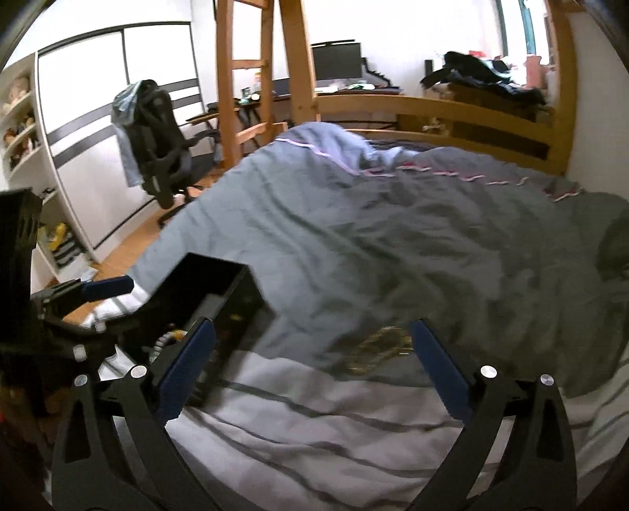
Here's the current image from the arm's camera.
Operator: In this picture, how far from the camera is the point at (257,402)?
Robot: 0.21 m
Operator: In this picture, how far from the camera is the point at (364,173)?
Robot: 0.57 m
Operator: In this picture, how far from the camera is the point at (244,289)?
Robot: 0.28 m
Operator: In this picture, how far from the camera is the point at (470,135)?
Robot: 0.74 m
